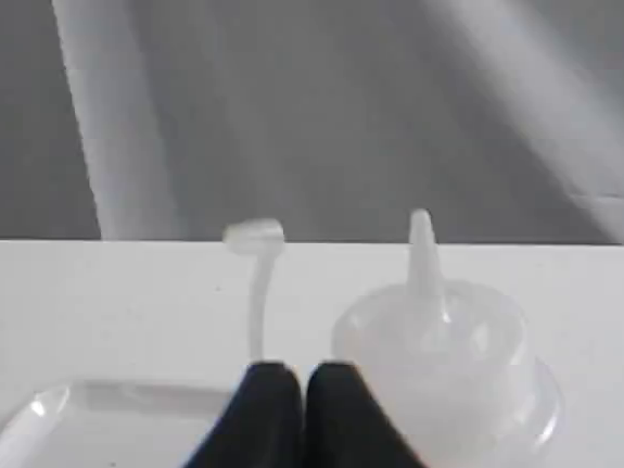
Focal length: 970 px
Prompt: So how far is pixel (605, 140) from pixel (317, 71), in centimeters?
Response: 25.0cm.

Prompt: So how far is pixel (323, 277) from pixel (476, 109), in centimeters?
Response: 26.7cm.

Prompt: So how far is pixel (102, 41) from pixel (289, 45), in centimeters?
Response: 18.0cm.

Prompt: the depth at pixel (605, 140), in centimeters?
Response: 79.3cm.

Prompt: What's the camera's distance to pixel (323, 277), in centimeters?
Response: 63.0cm.

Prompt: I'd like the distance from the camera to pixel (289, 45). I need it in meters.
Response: 0.852m.

